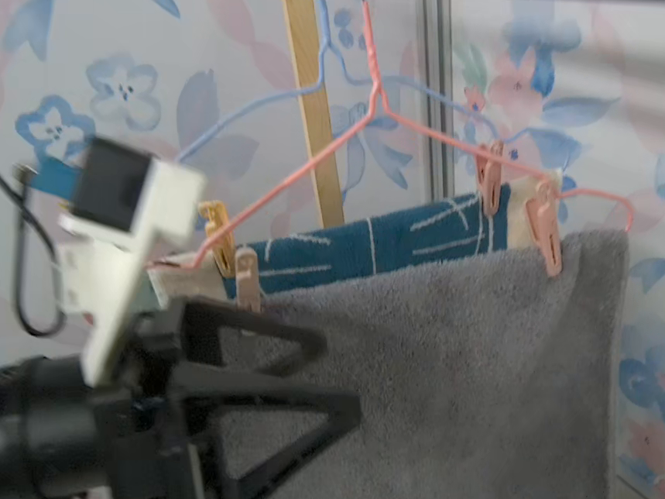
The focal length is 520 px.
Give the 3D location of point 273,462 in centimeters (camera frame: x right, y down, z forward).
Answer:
(-2.4, 8.5, 22.2)

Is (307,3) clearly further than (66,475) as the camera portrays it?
Yes

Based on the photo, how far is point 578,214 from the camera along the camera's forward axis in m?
0.606

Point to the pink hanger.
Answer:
(375, 73)

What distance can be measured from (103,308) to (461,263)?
0.239 meters

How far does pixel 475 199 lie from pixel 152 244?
287 millimetres

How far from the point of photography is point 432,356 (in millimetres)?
392

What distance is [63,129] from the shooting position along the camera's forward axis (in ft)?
1.822

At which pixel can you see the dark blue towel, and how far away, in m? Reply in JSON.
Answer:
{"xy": [379, 243], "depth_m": 0.433}

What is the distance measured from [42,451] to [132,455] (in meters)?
0.043

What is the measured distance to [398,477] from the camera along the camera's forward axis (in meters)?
0.437

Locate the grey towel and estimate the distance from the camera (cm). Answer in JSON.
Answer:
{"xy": [422, 429], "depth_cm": 41.7}

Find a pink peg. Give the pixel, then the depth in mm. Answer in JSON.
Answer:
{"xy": [546, 235], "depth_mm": 374}

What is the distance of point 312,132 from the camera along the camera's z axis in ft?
1.571

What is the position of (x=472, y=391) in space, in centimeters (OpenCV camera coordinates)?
(11.4, 10.8, 40.4)

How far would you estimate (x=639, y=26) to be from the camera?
18.98 inches

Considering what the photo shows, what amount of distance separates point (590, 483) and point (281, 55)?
54.3cm

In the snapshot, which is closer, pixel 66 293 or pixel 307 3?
pixel 66 293

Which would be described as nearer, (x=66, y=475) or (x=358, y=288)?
(x=66, y=475)

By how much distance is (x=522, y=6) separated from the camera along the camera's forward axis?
0.604 metres

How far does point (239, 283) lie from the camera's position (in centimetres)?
36.1
